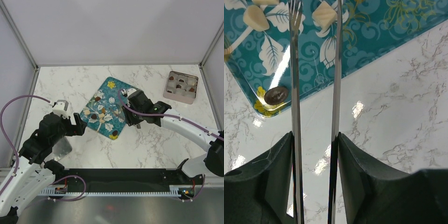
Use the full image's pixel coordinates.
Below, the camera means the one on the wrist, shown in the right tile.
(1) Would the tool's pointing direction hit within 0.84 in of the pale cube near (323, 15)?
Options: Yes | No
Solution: No
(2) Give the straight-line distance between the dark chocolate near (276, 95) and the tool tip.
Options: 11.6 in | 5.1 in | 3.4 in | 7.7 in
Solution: 5.1 in
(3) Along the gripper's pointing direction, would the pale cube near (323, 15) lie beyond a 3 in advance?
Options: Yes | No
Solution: Yes
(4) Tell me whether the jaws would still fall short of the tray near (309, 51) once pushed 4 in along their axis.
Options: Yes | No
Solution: Yes
